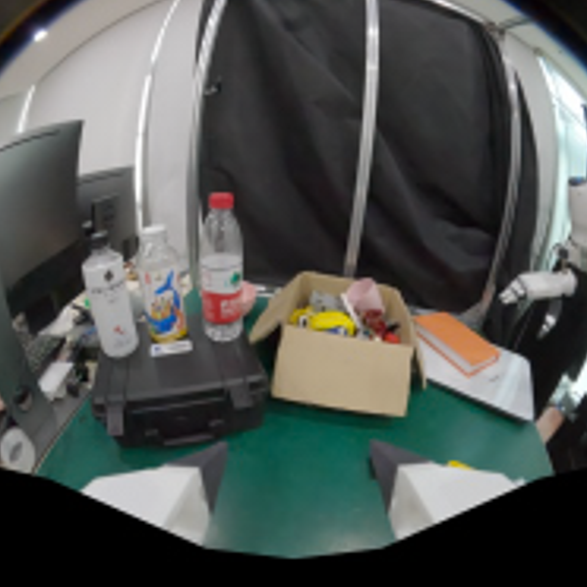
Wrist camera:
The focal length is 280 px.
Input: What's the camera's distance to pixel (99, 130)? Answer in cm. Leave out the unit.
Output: 110.6
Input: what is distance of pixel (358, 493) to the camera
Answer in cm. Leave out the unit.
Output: 31.0
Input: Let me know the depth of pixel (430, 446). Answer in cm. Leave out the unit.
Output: 38.0
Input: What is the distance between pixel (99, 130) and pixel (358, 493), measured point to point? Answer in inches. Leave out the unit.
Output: 77.9
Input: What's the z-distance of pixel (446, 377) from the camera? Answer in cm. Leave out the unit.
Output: 52.7
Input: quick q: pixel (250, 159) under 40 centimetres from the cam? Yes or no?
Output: no
